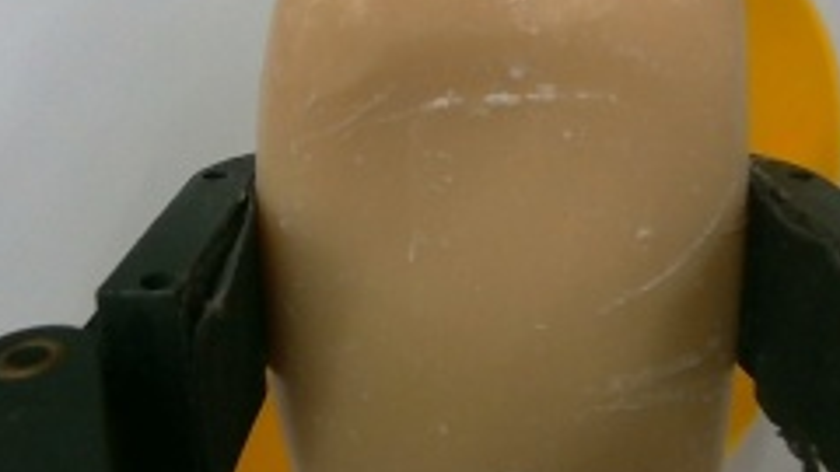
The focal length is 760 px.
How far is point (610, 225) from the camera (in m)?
0.077
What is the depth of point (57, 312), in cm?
18.3
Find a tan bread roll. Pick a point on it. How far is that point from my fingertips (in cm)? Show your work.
Where the fingertips would meet: at (502, 201), depth ≈ 11.4 cm
Tan bread roll: at (502, 131), depth ≈ 7.5 cm
Ahead = object depth - fingertip depth = 7.5 - 11.4 = -3.9 cm
Right of the fingertips ≈ -0.3 cm
Down from the fingertips ≈ -0.9 cm
Straight-line distance = √(ahead² + right² + down²) = √((-3.9)² + (-0.3)² + (-0.9)²) = 4.0 cm
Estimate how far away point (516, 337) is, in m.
0.077
